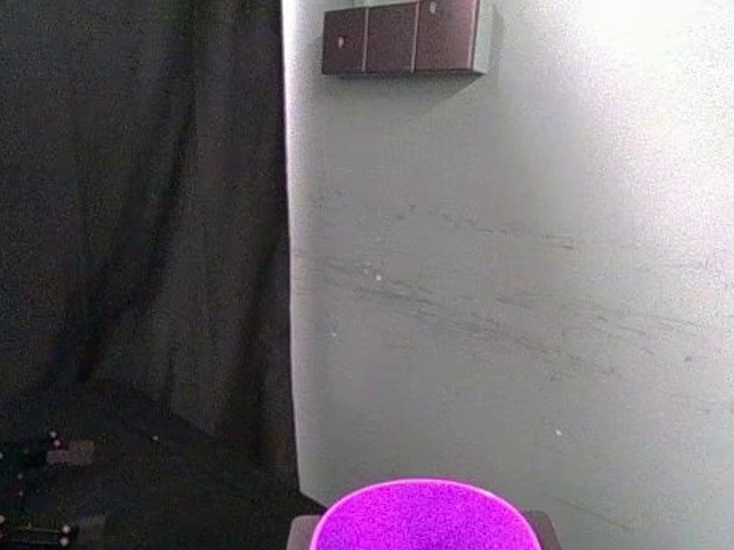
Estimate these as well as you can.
How much distance separates the camera from point (x=707, y=432), in millimeters? Format: JSON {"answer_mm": 661}
How much distance separates the camera from point (x=373, y=147), in millimeters? Format: JSON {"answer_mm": 933}
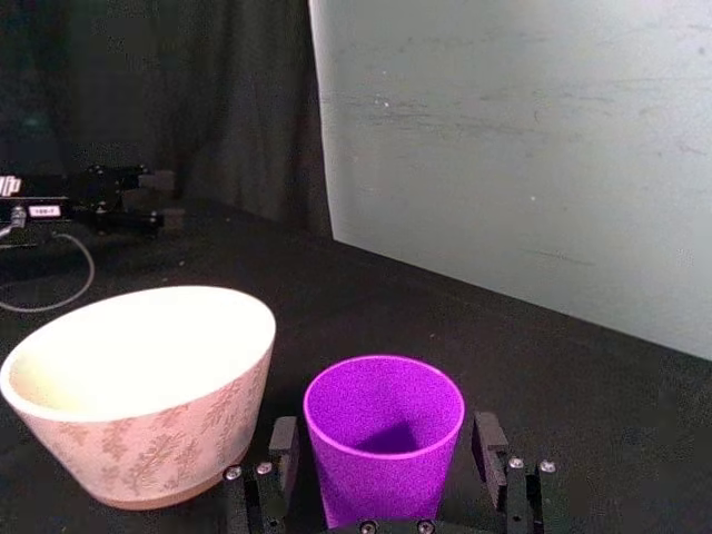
How much distance separates the camera from the cup at (x=384, y=427), in millimeters? Format: JSON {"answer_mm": 220}
How much distance separates the camera from point (x=384, y=412), in millimeters? Format: JSON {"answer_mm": 218}
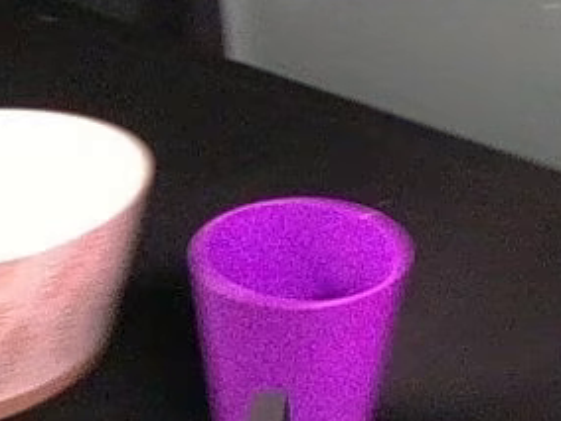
How much distance separates the camera from the cup at (x=299, y=333), in millimeters? Format: JSON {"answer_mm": 217}
How much distance separates the camera from point (x=433, y=60), in millimeters? Format: JSON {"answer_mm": 880}
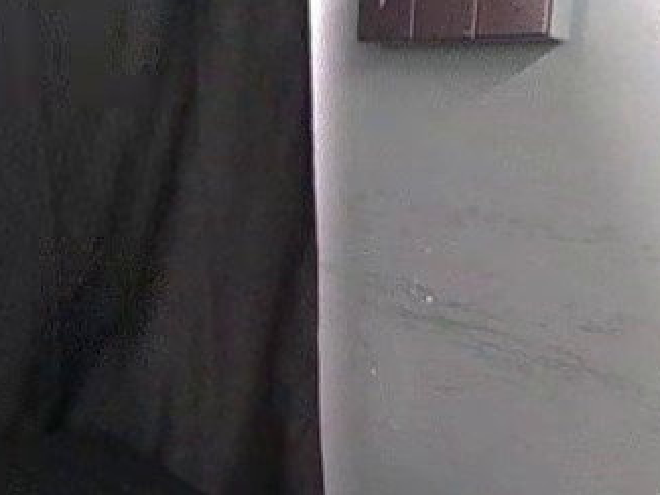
How much distance separates the camera from point (x=390, y=248), in millimeters? Format: JSON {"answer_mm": 984}
How much distance separates the camera from point (x=208, y=96), in millimeters? Format: JSON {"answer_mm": 993}
